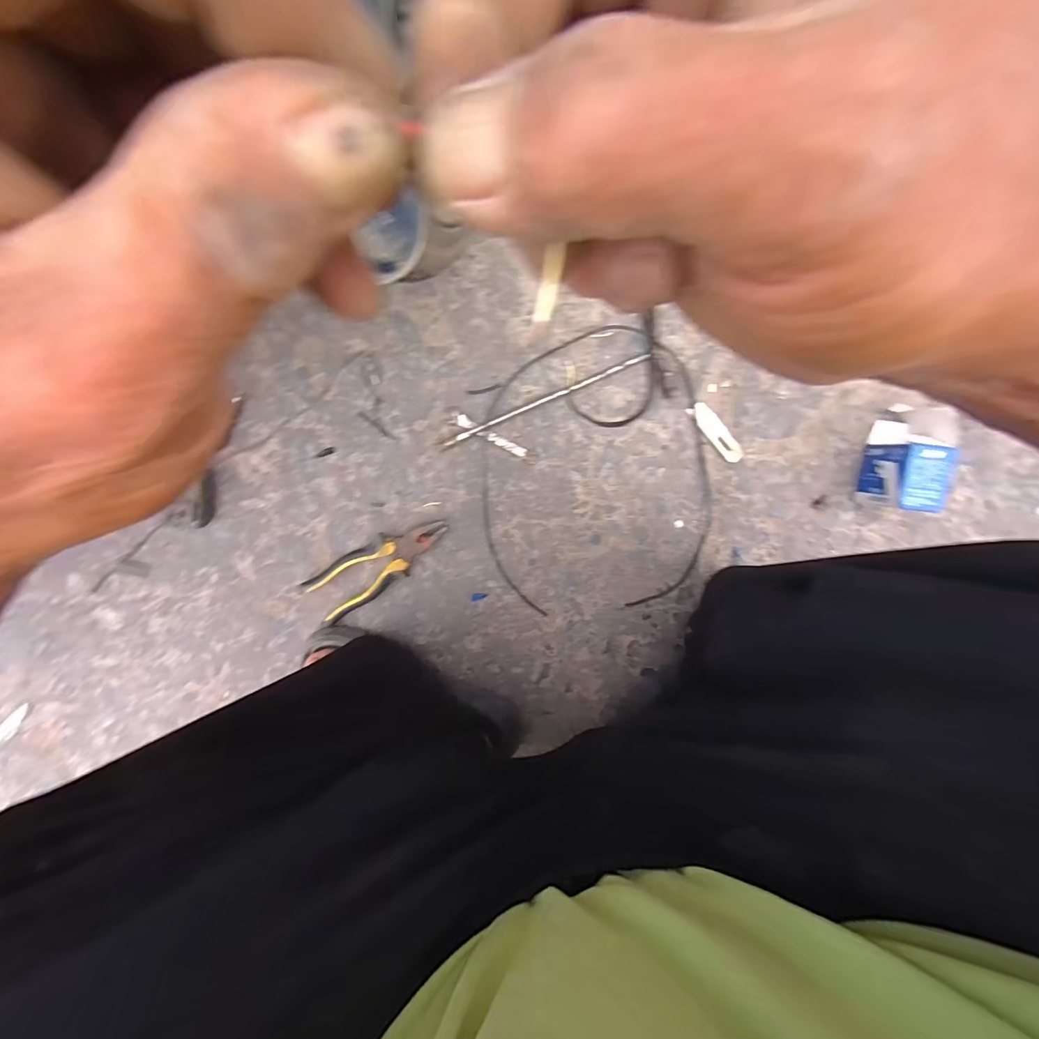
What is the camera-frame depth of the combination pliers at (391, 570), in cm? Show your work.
Edge pixels: (321, 627), (447, 525)
Physical size across the view: about 19.4 cm
Apparent size = sqrt((447 - 321)^2 + (627 - 525)^2) = 162 px
Focal length: about 440 px
Distance = focal length * physical size / apparent size = 440 * 19.4 / 162 = 52.7 cm
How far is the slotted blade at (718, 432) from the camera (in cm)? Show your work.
Edge pixels: (694, 404), (739, 462)
Physical size across the view: about 8.6 cm
Apparent size = sqrt((739 - 694)^2 + (462 - 404)^2) = 73 px
Distance = focal length * physical size / apparent size = 440 * 8.6 / 73 = 51.8 cm
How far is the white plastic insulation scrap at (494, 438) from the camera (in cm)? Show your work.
Edge pixels: (451, 416), (527, 456)
Physical size across the view: about 10.1 cm
Apparent size = sqrt((527 - 451)^2 + (456 - 416)^2) = 86 px
Distance = focal length * physical size / apparent size = 440 * 10.1 / 86 = 51.7 cm
